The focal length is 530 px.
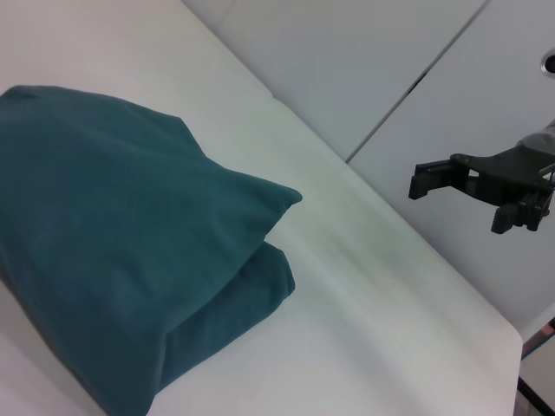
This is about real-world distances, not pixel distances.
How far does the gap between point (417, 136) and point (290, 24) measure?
0.310 meters

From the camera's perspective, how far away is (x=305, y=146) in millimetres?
860

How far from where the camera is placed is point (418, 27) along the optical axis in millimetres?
856

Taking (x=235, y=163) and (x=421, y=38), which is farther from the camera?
(x=421, y=38)

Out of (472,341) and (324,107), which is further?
(324,107)

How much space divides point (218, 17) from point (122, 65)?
1.549ft

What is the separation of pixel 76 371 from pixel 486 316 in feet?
2.098

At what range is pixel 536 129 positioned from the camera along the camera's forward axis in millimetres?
792

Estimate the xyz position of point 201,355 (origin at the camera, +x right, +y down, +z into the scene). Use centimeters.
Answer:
(-4.4, 9.2, 33.4)

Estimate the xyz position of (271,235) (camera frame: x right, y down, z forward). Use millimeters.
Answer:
(0, 25, 532)

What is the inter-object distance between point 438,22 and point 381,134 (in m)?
0.193

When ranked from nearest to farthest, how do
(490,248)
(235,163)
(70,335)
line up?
(70,335), (235,163), (490,248)

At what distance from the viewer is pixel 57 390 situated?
0.890 ft

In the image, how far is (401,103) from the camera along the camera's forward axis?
88.3 cm

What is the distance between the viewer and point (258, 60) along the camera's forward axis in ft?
3.290

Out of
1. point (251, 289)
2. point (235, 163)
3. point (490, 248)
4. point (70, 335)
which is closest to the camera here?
point (70, 335)

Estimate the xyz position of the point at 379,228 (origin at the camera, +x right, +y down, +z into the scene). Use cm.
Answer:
(15.7, 2.6, 77.1)

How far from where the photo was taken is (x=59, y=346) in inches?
11.54

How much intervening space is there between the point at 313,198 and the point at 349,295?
0.599ft

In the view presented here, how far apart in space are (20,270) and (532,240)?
2.440ft

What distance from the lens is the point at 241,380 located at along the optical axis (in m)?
0.344

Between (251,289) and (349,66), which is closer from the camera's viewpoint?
(251,289)

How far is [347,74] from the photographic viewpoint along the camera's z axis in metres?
0.922
